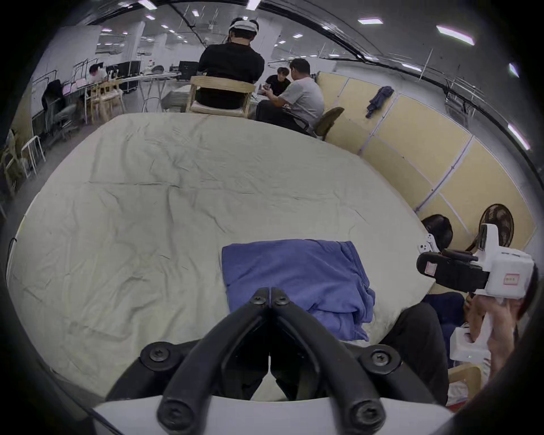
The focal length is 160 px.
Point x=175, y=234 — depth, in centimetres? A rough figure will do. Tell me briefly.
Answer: I'd say 27 cm.
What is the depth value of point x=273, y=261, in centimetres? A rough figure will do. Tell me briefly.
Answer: Somewhere near 26 cm.
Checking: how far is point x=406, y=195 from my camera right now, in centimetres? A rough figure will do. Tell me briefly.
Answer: 118 cm, roughly.
